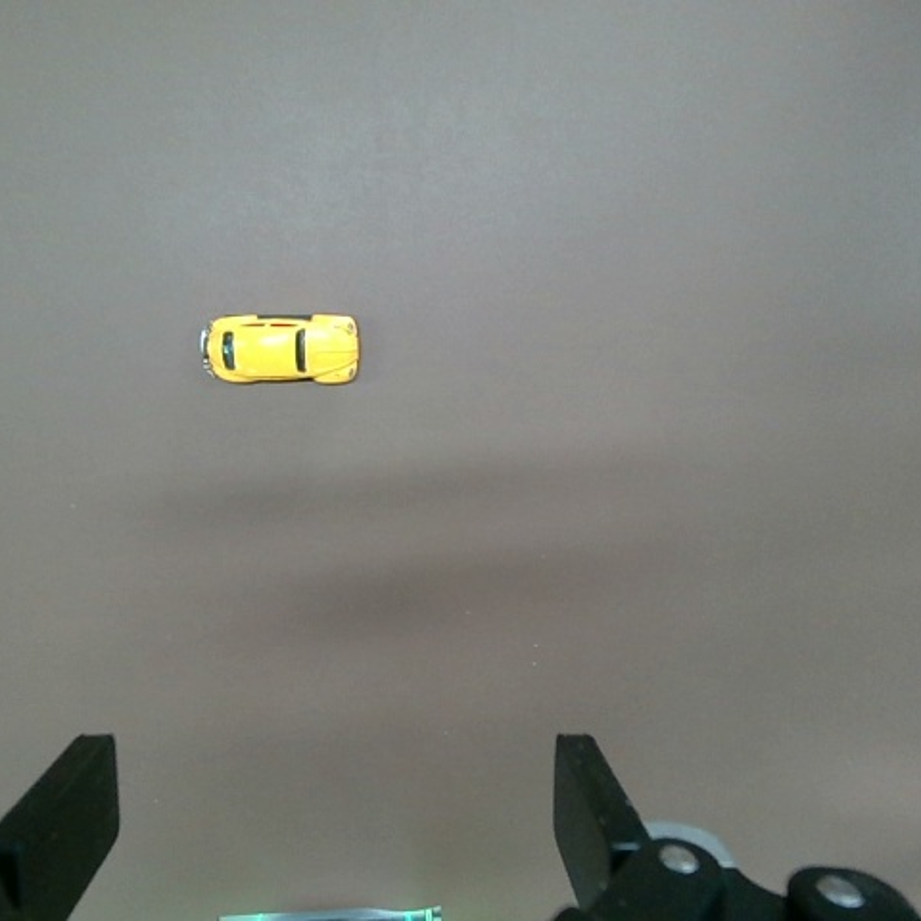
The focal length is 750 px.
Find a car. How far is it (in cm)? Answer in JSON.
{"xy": [279, 348], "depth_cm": 50.2}
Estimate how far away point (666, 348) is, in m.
0.532
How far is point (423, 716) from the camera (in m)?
0.602
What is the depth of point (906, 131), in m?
0.496
